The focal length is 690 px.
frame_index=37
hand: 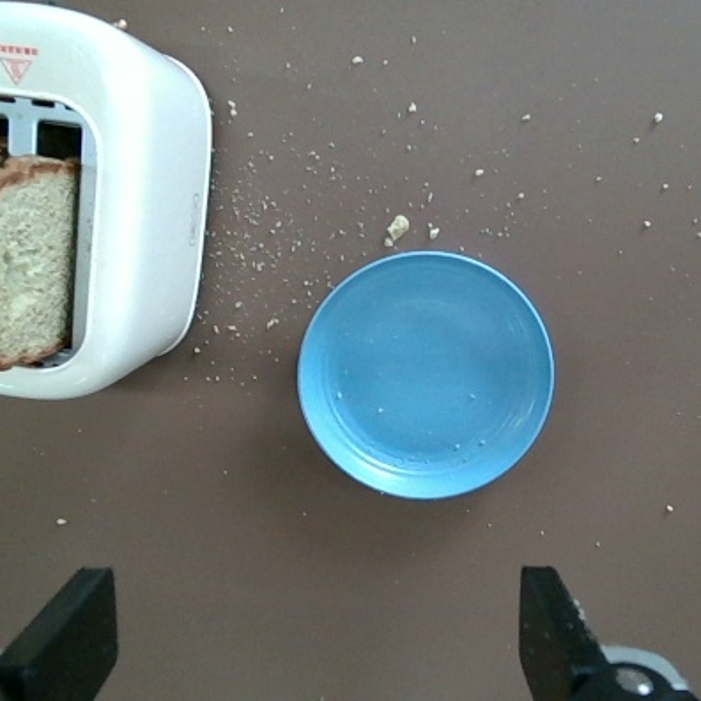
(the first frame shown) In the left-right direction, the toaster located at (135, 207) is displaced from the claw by 4.7 inches to the left.
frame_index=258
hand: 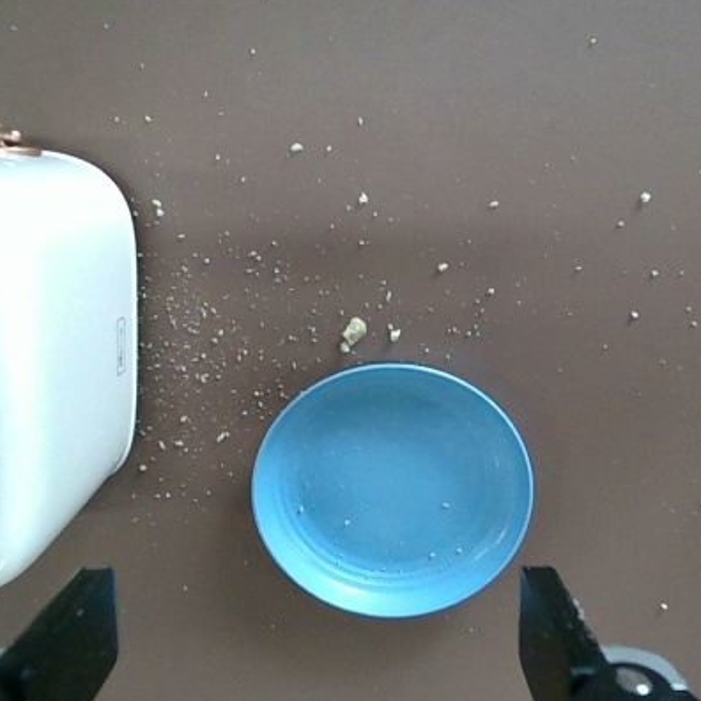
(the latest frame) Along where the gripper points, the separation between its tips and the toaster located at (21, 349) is 6.5 inches.
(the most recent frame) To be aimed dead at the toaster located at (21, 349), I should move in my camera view up.
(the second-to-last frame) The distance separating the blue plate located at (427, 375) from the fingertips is 15.4 inches.
